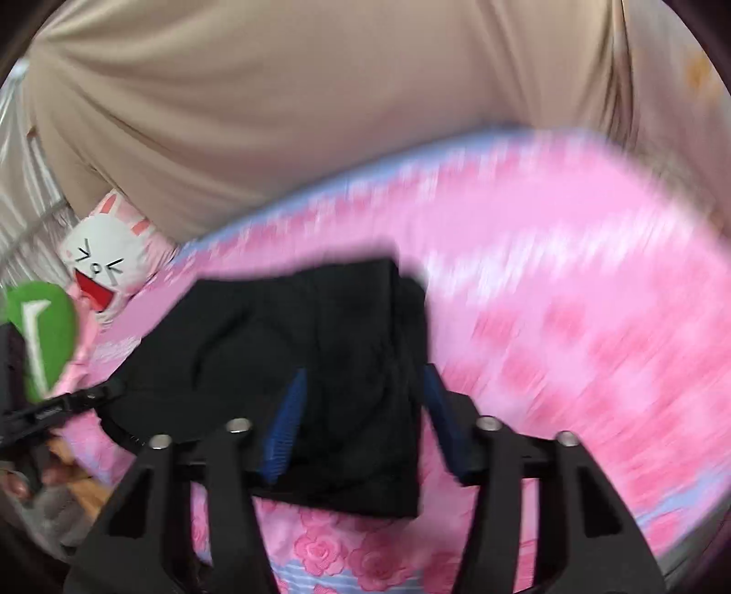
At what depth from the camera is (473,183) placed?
40.1 cm

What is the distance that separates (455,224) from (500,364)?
8.07 inches

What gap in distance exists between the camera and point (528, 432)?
0.135m

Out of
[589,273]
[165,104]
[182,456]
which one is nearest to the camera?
[182,456]

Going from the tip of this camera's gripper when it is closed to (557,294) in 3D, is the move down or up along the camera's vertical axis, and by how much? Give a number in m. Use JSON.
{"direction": "up", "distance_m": 0.039}

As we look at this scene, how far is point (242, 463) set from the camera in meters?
0.061

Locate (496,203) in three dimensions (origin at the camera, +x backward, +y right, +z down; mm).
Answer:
(-337, 179, -128)

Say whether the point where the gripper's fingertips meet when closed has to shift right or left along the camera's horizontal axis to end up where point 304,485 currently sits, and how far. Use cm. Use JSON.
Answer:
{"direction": "left", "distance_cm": 3.4}

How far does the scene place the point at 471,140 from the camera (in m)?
0.523

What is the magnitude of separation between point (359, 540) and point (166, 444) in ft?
0.412

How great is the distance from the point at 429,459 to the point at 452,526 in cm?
4.6

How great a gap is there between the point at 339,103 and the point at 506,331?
47.4 centimetres

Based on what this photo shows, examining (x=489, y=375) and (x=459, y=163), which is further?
(x=459, y=163)

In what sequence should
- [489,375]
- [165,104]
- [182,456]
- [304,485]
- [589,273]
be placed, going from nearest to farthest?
[182,456]
[304,485]
[489,375]
[589,273]
[165,104]

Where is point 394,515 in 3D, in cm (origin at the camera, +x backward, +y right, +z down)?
(-12.2, 1.7, 12.1)

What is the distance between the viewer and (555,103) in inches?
14.26

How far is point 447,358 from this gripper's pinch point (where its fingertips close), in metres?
0.093

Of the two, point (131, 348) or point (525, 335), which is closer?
point (525, 335)

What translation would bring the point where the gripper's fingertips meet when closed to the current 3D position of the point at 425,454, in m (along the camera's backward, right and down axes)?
(-0.020, 0.036, 0.058)

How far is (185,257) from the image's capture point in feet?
2.282

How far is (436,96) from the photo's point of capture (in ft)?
1.394

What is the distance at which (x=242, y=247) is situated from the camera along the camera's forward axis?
544 mm

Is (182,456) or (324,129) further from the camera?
(324,129)

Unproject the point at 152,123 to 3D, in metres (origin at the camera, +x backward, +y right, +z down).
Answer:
(-0.416, -0.487, -0.403)

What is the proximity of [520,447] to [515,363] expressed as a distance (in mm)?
127

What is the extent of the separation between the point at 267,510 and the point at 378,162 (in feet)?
2.013

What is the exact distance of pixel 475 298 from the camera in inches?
9.12
